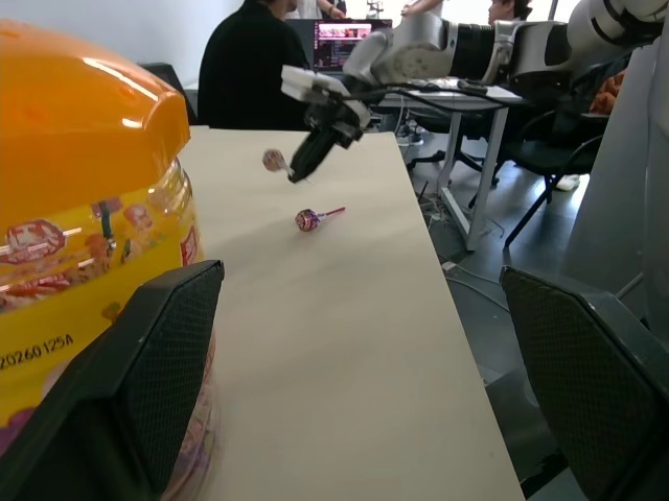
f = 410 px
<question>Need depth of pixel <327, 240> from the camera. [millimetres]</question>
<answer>428 millimetres, roughly.</answer>
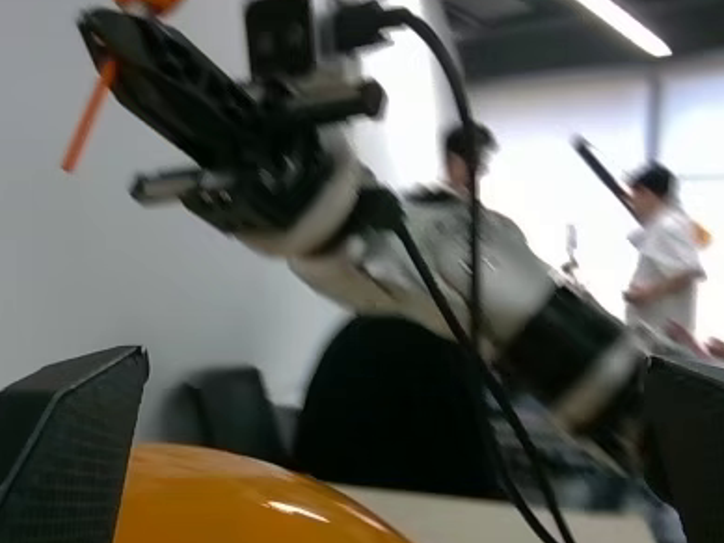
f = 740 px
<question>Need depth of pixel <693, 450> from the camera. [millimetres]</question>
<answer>89 millimetres, roughly.</answer>
